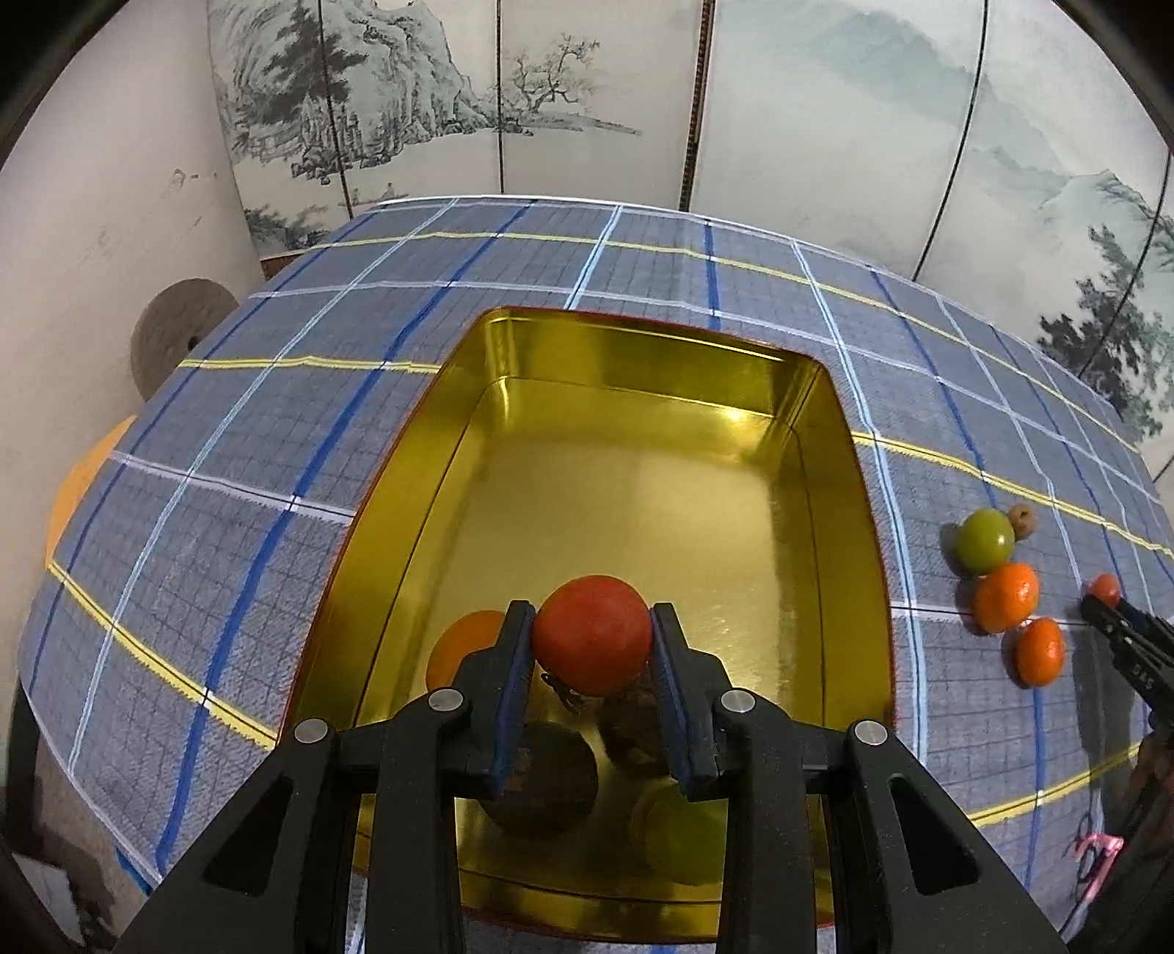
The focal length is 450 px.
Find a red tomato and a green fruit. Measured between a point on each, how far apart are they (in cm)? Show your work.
Red tomato: at (593, 627), depth: about 9.9 cm
Green fruit: at (679, 836), depth: about 9.9 cm
Gap in the image plane: about 7.1 cm
Depth gap = 9.9 - 9.9 = 0.0 cm
Distance = sqrt(gap in the image plane^2 + depth gap^2) = sqrt(7.1^2 + 0.0^2) = 7.1 cm
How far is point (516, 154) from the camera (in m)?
0.821
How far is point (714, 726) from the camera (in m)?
0.072
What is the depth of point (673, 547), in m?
0.191
